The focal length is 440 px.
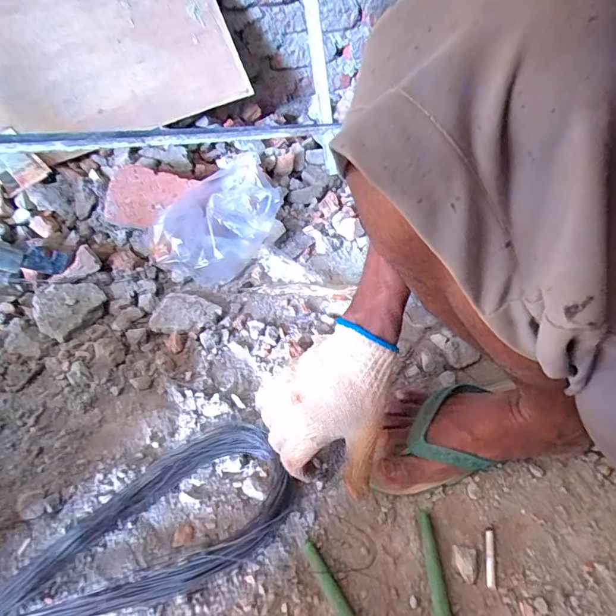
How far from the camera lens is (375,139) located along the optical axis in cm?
14.5

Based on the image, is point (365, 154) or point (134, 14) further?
point (134, 14)

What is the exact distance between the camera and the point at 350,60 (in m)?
1.249

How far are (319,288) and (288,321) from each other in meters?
0.077

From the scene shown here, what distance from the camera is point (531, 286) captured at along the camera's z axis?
7.41 inches

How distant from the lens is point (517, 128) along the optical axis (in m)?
0.140

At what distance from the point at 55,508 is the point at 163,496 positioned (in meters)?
0.106

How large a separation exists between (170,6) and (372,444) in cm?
84.9

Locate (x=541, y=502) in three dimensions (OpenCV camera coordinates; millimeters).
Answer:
(247, 205, 464)

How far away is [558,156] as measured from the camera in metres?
0.140

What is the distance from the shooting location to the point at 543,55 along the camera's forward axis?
127 millimetres

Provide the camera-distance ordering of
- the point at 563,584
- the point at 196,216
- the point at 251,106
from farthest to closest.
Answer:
the point at 251,106
the point at 196,216
the point at 563,584

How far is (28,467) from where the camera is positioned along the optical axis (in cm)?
47.9

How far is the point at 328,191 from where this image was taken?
931 mm

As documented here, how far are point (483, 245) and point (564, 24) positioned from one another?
74 mm

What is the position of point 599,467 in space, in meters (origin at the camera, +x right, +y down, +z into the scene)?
(0.325, 0.178, 0.490)

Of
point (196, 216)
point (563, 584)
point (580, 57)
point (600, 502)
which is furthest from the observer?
point (196, 216)

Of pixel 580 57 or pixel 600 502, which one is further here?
pixel 600 502

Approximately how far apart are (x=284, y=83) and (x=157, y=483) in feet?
3.398

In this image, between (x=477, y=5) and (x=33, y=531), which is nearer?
(x=477, y=5)

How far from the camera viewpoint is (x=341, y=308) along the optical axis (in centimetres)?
69.1

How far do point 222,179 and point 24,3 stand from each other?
370 mm

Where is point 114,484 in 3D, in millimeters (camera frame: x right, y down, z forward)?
(-206, 188, 468)
